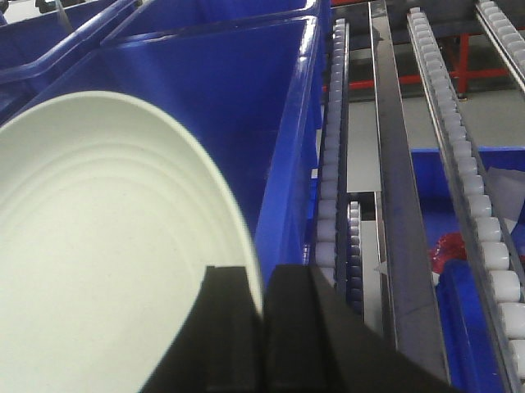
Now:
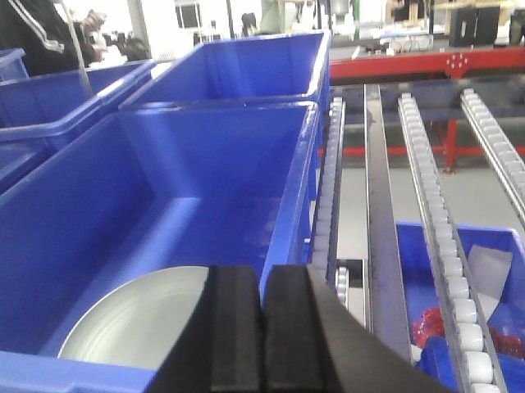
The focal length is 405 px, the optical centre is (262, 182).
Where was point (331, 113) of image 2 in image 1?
[334, 36]
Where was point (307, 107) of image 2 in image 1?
[305, 21]
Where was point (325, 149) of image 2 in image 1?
[329, 75]
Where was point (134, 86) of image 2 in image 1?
[115, 19]
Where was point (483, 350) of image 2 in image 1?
[509, 268]
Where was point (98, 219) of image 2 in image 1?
hidden
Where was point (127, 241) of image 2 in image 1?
hidden
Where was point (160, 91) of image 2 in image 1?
[144, 21]
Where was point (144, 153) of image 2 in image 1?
[134, 92]
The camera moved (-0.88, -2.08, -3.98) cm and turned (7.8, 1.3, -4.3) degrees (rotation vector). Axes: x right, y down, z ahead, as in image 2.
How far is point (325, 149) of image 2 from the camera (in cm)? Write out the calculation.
In image 1: (329, 75)
Lens distortion: small
Without the rotation = (329, 75) rotated by (-7.8, -1.3, 4.3) degrees = (324, 137)
Disparity in y = 137 - 149 = -12 px
Pixels from centre = 137 - 182 = -45 px
Depth = (focal length * move down - pixels from centre * move ahead) / disparity = (405 * (-2.08) - (-45) * (-3.98)) / (-12) = (-842.4 - 179.1) / (-12) = -1021.5 / (-12) = 85.1 cm
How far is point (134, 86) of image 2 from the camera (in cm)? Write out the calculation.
In image 1: (115, 19)
Lens distortion: small
Without the rotation = (115, 19) rotated by (-7.8, -1.3, 4.3) degrees = (122, 69)
Disparity in y = 69 - 86 = -17 px
Pixels from centre = 69 - 182 = -113 px
Depth = (focal length * move down - pixels from centre * move ahead) / disparity = (405 * (-2.08) - (-113) * (-3.98)) / (-17) = (-842.4 - 449.74) / (-17) = -1292.14 / (-17) = 76.0 cm
